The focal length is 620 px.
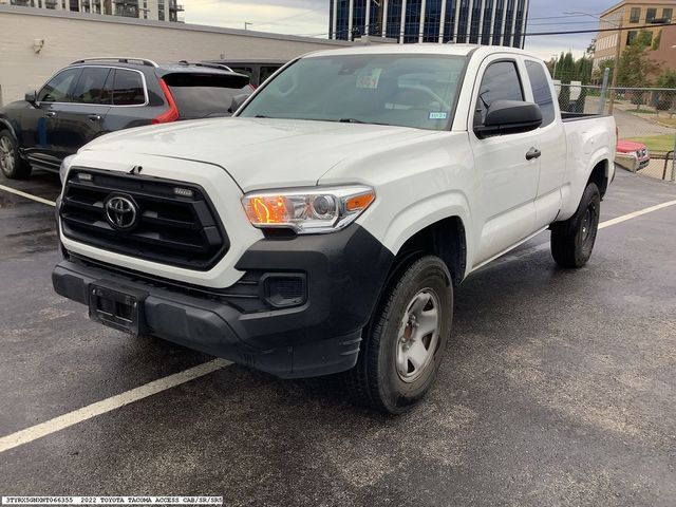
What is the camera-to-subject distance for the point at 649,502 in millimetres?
2688

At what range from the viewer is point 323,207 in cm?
266

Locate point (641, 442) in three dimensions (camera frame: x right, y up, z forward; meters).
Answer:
(1.55, -0.96, 3.15)

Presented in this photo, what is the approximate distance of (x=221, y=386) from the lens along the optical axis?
3.59m

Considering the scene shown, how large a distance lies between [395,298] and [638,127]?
3696cm

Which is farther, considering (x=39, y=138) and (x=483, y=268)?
(x=39, y=138)

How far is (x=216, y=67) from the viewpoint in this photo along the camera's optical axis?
9.21 m

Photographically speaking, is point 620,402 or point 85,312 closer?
point 620,402

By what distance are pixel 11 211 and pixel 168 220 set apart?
599 cm

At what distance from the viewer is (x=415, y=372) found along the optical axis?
11.0 feet

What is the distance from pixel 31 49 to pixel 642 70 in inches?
2659

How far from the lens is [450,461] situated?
2.94 m

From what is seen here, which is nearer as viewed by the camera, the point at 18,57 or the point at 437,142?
the point at 437,142

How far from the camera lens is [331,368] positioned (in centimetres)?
280

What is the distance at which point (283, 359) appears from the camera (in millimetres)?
2752

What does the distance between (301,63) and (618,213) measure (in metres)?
6.81

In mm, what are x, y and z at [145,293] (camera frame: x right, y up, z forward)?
(-894, -184, 2861)

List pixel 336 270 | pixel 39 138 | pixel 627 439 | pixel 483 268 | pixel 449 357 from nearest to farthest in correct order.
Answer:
pixel 336 270, pixel 627 439, pixel 449 357, pixel 483 268, pixel 39 138

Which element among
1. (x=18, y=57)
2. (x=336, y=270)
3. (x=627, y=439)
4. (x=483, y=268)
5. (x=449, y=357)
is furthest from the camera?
(x=18, y=57)

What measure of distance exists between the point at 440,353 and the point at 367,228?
1188 mm

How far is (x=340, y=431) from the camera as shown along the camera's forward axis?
10.4 feet

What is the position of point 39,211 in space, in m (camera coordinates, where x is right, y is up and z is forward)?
(-3.78, 0.53, 7.80)

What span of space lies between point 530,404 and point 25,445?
264cm
